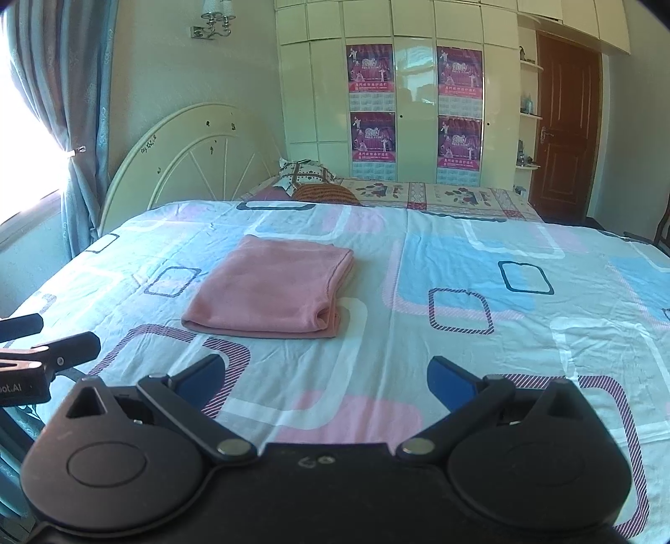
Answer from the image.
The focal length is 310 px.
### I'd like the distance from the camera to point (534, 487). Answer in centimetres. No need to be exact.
4 centimetres

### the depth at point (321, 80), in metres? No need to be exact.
2.28 metres

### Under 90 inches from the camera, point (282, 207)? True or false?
true

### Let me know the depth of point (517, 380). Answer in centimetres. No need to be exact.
35 centimetres

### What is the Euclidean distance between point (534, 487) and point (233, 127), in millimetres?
2134 millimetres

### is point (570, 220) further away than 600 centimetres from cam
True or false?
false

